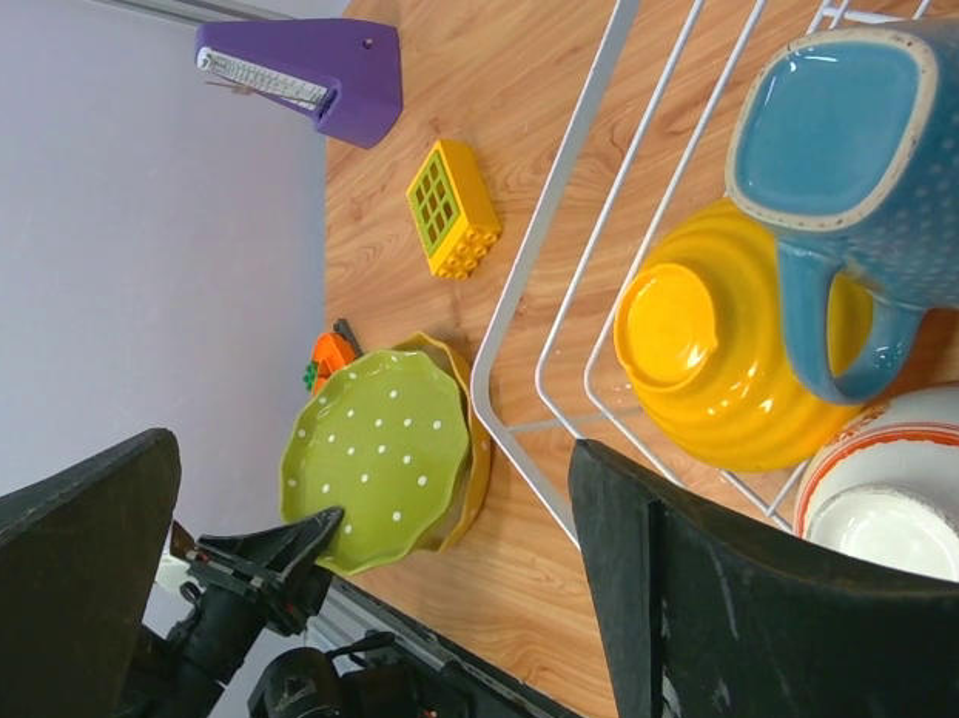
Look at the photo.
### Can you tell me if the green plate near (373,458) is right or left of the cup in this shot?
left

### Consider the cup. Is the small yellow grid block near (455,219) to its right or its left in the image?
left

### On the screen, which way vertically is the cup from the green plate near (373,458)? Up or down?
up

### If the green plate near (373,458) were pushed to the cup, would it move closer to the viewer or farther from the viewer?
closer

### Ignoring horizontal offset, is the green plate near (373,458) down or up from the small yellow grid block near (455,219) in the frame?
down

